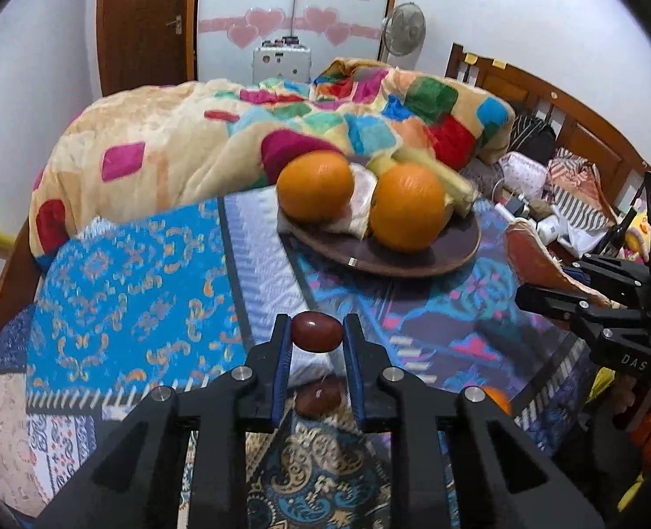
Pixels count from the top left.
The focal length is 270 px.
Question: Is the bananas near (x=447, y=177) further back in the scene than the oranges near (x=405, y=213)?
(a) No
(b) Yes
Answer: b

Question: Is the spot at (x=326, y=409) further back in the scene than the spot at (x=322, y=135)?
(a) Yes
(b) No
Answer: b

Question: Is the spot at (x=123, y=264) further back in the scene than the pomelo wedge near (x=541, y=257)?
(a) No
(b) Yes
Answer: b

Question: Is the spot at (x=179, y=172) further back in the scene than the spot at (x=167, y=300)?
(a) Yes
(b) No
Answer: a

Question: Is the spot at (x=376, y=192) further back in the scene than the spot at (x=459, y=415)?
(a) Yes
(b) No
Answer: a

Question: Can you estimate how far the spot at (x=123, y=264) is from the spot at (x=326, y=409)?
(a) 29.1 cm
(b) 19.9 cm
Answer: b

